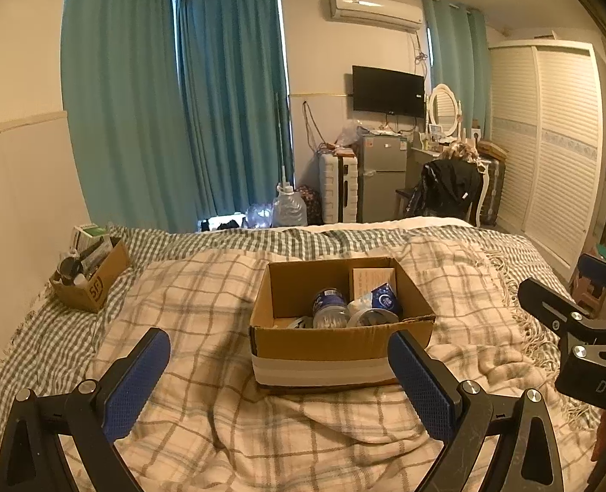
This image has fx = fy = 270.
I'm trying to figure out if the spot at column 250, row 460 or the spot at column 413, row 242 is closer to the camera. Which? Answer: the spot at column 250, row 460
I'd like to know the distance between the spot at column 413, row 242 and the spot at column 280, row 287. Use mm. Roughly is fine. Answer: 332 mm
What's the range from the camera to the spot at column 265, row 105 in mm? Roughly is fine. Answer: 2082 mm
Which is the more faraway one, the spot at column 465, row 375 or the spot at column 65, row 156? Answer: the spot at column 65, row 156
How far is the spot at column 249, row 218 from me, looking through this camera in mm? Roughly is fine. Answer: 2277 mm
